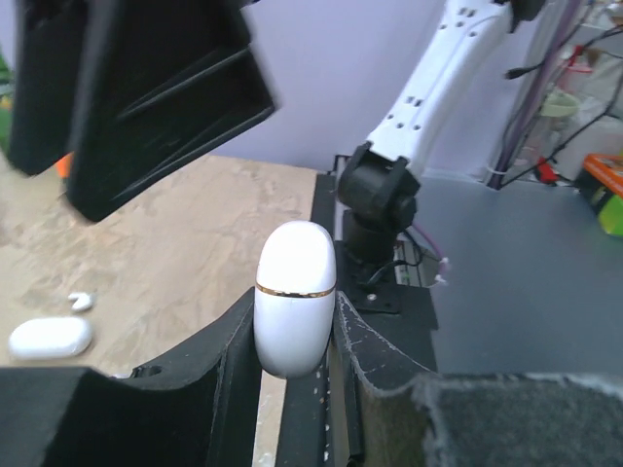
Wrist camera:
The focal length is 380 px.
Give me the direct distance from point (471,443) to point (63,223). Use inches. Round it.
23 in
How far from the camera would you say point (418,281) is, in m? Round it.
0.48 m
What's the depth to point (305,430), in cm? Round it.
33 cm
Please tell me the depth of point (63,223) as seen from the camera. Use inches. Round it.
20 in
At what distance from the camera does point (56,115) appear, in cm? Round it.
18 cm
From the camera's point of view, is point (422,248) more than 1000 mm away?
No
